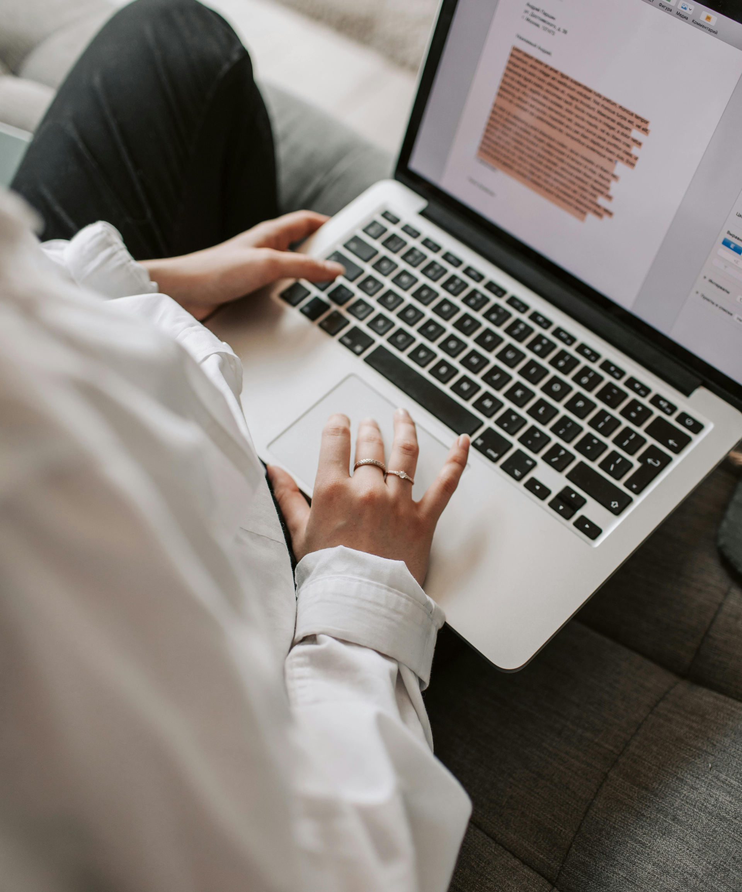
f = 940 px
Physically, the black keyboard key at 423,392 is about 9 centimetres in length.
Seen from the camera, the laptop hinge at 565,299 lies at a depth of 64 centimetres.
The depth of the black keyboard key at 423,392 is 61 centimetres.
In real life, the laptop keyboard at 497,374 is about 26 centimetres long.
